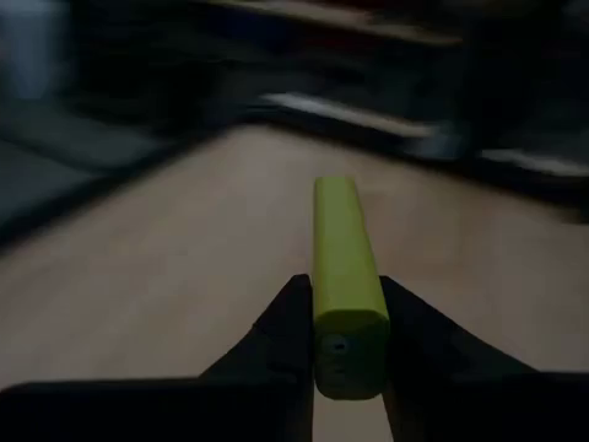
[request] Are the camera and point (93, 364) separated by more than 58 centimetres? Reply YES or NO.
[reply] NO.
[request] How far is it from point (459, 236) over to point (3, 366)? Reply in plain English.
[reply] Taking depth into account, point (459, 236) and point (3, 366) are 43.0 centimetres apart.
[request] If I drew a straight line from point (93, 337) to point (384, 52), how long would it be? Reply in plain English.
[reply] Straight-line distance, point (93, 337) to point (384, 52): 294.4 centimetres.
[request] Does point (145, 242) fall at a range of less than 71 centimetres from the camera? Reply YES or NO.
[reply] YES.
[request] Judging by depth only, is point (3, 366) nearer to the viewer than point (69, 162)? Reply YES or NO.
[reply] YES.
